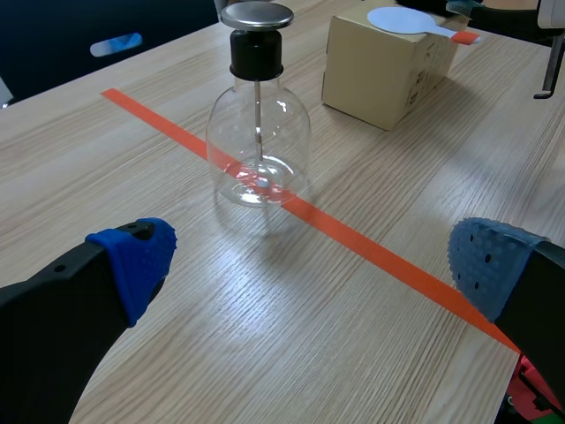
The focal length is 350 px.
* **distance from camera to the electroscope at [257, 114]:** 0.264 meters.
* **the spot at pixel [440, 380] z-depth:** 0.229 meters.
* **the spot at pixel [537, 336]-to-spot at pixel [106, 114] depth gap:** 0.342 meters.
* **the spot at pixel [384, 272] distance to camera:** 0.281 meters.
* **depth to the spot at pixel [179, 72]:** 0.485 meters.
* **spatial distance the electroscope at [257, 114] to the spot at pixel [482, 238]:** 0.206 meters.
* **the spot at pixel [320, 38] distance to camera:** 0.561 meters.
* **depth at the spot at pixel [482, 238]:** 0.092 meters.
